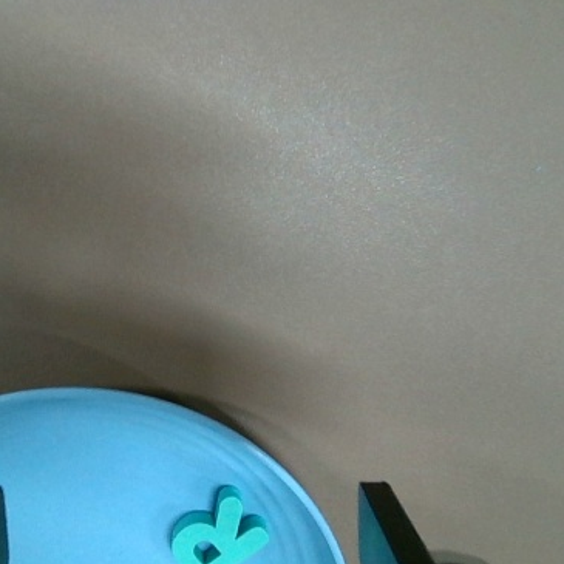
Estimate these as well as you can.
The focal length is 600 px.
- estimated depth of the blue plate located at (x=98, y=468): 21.9 cm
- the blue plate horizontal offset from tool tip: 3.4 cm left
